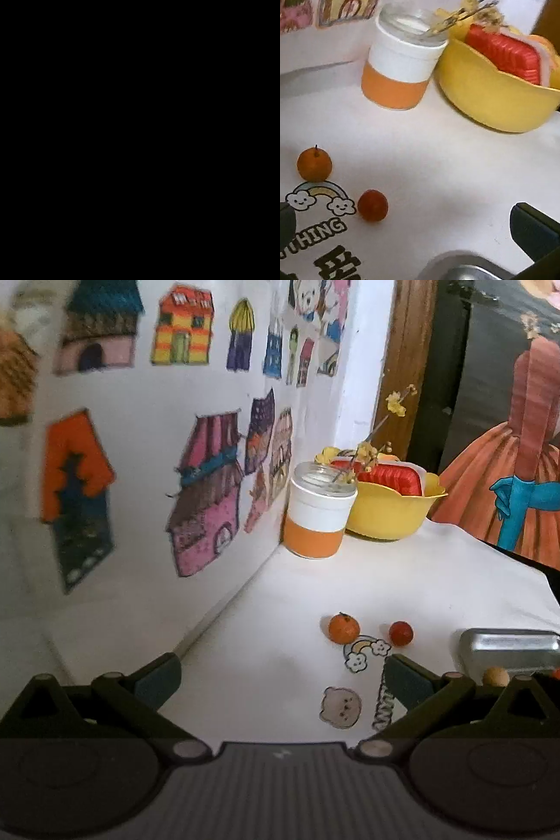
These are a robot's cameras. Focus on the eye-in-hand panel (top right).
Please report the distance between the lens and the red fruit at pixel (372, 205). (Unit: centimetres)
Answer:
25 cm
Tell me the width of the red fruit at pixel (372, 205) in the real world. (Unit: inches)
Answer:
1 in
